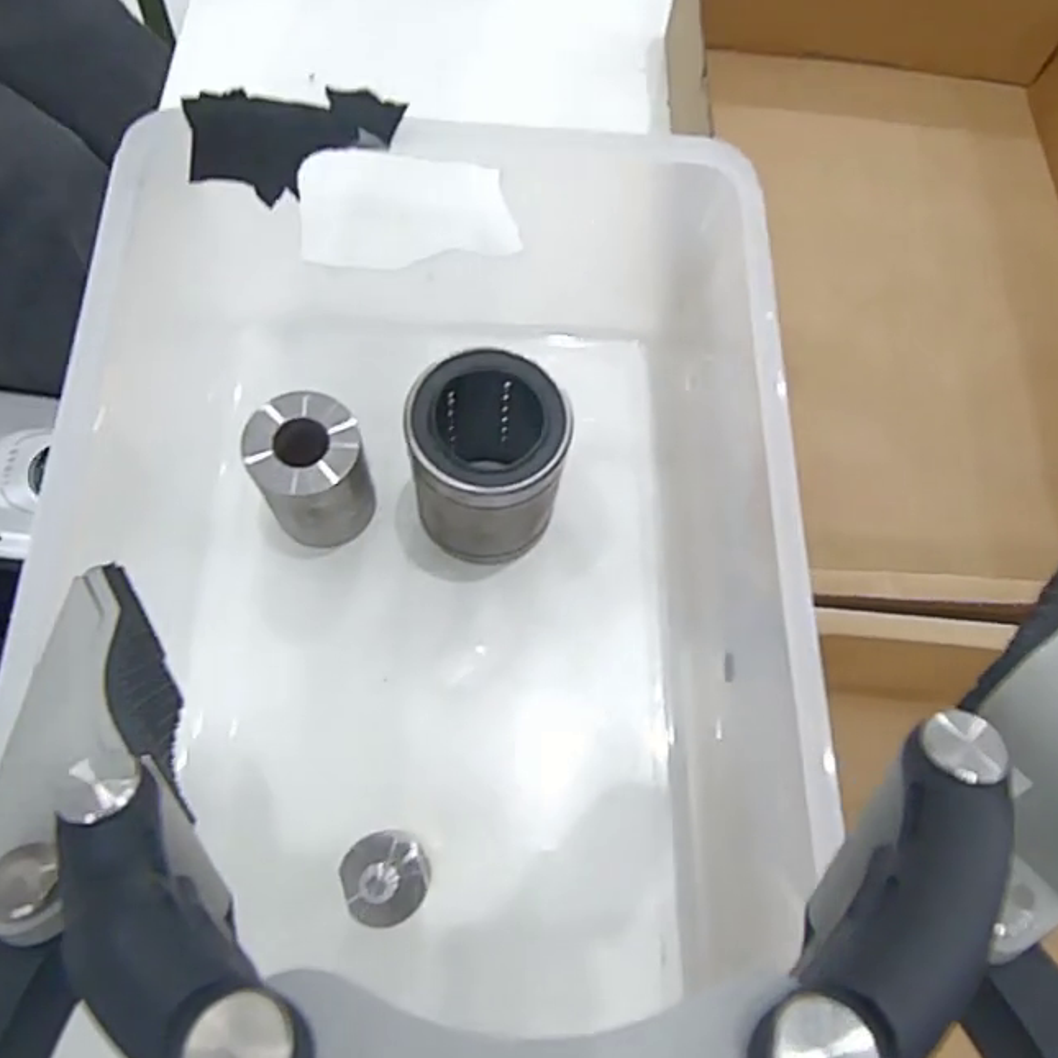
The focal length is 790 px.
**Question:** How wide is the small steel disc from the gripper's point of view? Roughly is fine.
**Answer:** 1 in

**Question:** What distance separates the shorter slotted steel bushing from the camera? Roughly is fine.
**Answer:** 10 in

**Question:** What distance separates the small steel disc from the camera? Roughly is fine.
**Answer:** 8 in

